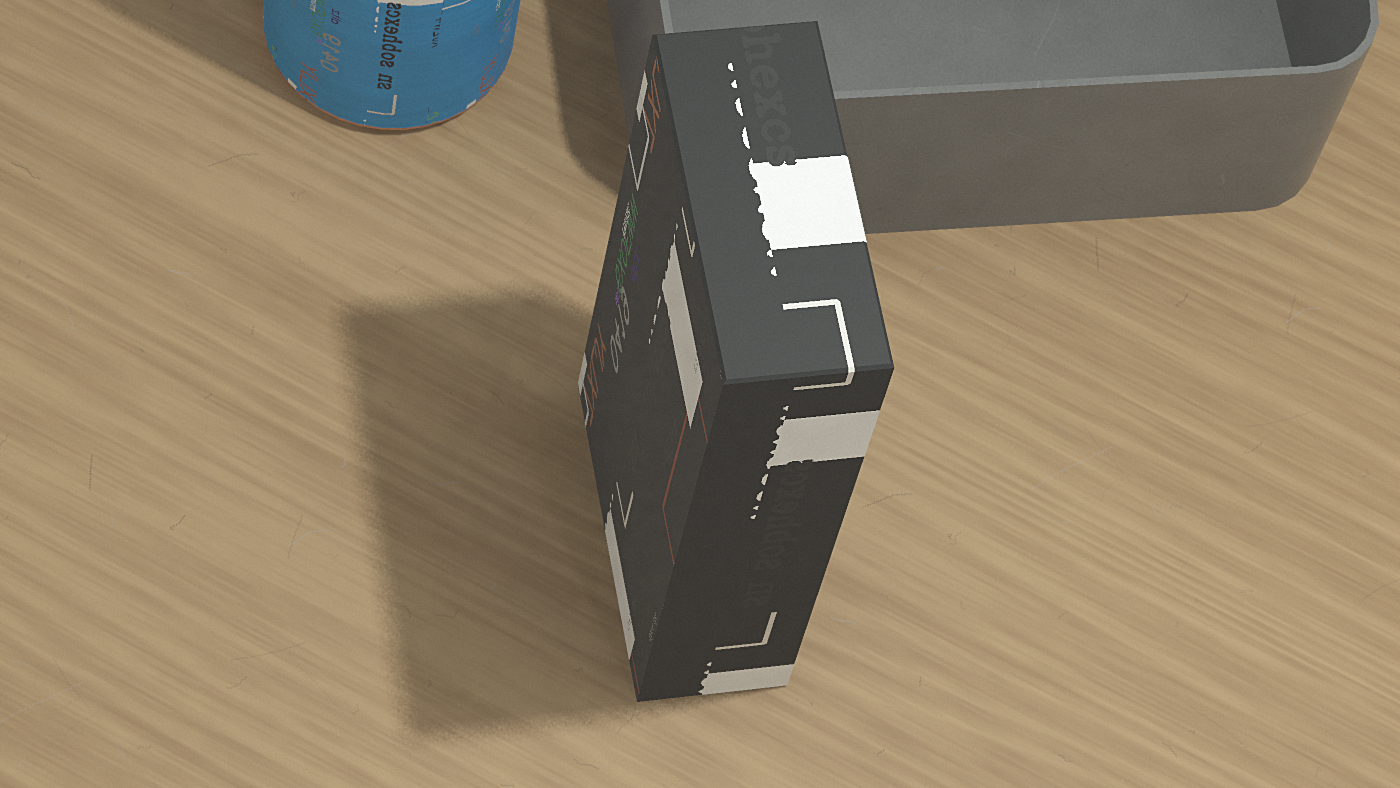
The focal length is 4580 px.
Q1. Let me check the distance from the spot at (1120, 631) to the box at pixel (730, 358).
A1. Approx. 20.6 cm

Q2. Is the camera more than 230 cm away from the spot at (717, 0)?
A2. No

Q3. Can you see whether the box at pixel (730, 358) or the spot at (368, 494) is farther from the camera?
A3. The spot at (368, 494)

